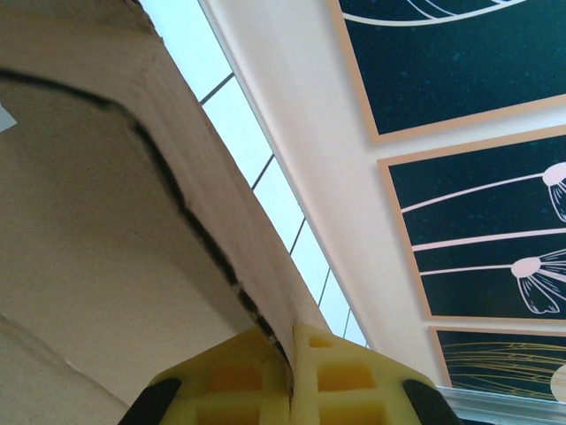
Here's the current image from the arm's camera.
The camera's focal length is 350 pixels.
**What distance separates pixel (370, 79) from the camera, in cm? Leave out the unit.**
35.9

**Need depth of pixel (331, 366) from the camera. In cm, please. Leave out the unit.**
7.2

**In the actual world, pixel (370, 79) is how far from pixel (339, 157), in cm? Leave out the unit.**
10.2

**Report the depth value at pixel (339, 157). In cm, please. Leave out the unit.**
43.2

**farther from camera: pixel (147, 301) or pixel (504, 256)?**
pixel (504, 256)

